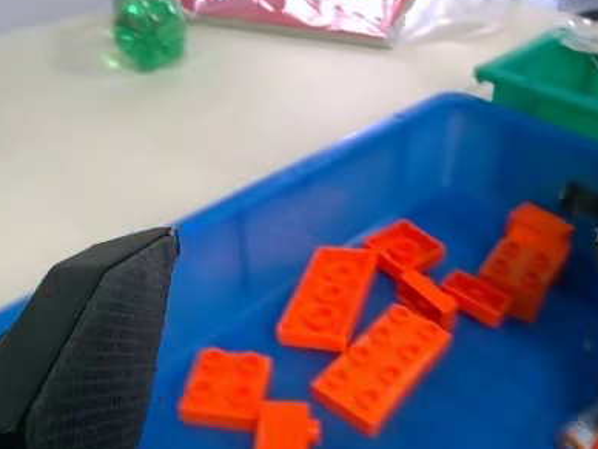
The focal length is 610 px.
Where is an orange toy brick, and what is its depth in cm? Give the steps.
Pixel: (367, 383)
Endpoints: (355, 343), (411, 389)
Apparent span = sqrt((411 - 355)^2 + (389 - 343)^2) = 72 px
True span: about 2.8 cm
Distance from the camera = focal length * true span / apparent span = 610 * 2.8 / 72 = 23.7 cm
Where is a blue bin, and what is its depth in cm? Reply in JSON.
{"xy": [452, 161], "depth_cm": 36.1}
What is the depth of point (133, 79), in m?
0.507
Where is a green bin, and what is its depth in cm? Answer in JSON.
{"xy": [538, 90], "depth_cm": 32.5}
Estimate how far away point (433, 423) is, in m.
0.229
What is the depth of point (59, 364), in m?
0.062
